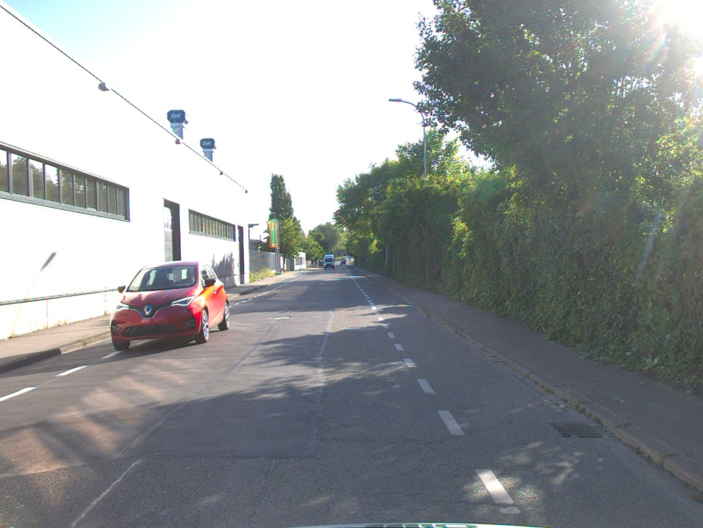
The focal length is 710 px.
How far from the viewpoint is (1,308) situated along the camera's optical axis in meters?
16.2

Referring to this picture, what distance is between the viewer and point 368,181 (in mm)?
58212

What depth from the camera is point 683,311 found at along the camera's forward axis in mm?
8770

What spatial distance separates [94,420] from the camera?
23.4ft

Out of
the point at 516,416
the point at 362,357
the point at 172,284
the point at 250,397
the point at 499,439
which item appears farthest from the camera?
the point at 172,284

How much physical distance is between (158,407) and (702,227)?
6379mm

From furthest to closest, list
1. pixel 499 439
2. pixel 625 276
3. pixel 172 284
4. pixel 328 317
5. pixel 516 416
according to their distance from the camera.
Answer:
pixel 328 317 → pixel 172 284 → pixel 625 276 → pixel 516 416 → pixel 499 439

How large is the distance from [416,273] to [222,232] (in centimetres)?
1463

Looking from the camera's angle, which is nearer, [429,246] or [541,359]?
[541,359]

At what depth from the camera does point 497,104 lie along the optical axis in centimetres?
1301

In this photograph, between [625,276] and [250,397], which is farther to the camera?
[625,276]

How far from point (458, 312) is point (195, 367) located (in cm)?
1058

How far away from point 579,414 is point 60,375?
7342 millimetres

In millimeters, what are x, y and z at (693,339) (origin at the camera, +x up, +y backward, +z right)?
(-857, -8295, 4088)

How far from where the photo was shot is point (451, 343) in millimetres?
13271

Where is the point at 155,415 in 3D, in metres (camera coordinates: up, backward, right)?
(-1.43, -7.17, -1.95)

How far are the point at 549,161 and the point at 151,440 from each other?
334 inches

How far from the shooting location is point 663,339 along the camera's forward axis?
914 centimetres

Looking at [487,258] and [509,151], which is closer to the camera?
[509,151]

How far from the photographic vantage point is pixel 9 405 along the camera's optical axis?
8467 millimetres

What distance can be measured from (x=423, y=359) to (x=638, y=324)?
10.7ft

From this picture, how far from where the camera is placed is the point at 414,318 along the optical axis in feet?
62.2

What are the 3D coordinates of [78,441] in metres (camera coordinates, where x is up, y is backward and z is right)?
(-1.45, -6.24, -2.35)
